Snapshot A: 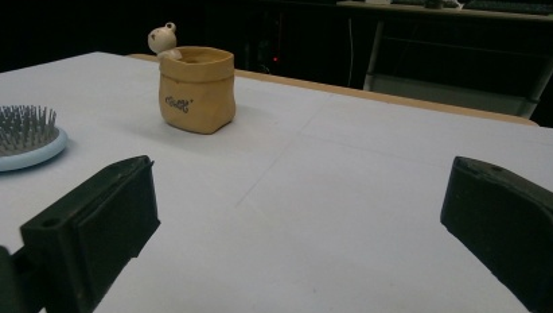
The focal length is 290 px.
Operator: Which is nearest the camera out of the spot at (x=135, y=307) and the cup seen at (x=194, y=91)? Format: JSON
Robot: {"result": "spot at (x=135, y=307)"}
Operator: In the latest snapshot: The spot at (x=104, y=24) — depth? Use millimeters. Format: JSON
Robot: {"result_mm": 1336}
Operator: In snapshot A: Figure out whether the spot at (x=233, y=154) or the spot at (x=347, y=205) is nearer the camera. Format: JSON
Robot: {"result": "spot at (x=347, y=205)"}
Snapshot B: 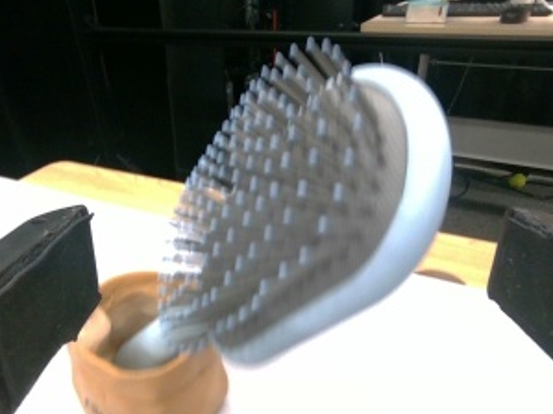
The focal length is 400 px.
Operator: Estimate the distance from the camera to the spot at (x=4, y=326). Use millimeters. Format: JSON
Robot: {"result_mm": 58}
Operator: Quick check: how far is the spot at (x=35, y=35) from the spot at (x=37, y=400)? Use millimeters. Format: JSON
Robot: {"result_mm": 1345}
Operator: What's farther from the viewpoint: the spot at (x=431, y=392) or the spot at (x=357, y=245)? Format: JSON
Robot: {"result": "spot at (x=431, y=392)"}
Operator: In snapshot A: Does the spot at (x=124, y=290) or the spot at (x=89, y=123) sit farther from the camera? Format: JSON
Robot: {"result": "spot at (x=89, y=123)"}
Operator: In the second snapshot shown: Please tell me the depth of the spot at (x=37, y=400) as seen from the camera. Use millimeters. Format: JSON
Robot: {"result_mm": 240}
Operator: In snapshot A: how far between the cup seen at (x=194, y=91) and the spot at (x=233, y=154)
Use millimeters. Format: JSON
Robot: {"result_mm": 74}
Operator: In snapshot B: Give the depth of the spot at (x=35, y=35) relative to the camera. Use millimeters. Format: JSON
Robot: {"result_mm": 1235}
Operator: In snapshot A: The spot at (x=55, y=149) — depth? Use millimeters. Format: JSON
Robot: {"result_mm": 261}
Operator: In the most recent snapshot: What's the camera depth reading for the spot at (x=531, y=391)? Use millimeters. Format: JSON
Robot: {"result_mm": 244}
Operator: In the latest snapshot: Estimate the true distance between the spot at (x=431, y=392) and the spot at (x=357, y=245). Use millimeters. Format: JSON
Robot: {"result_mm": 201}
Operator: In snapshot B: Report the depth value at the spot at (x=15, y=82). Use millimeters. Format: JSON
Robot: {"result_mm": 1217}
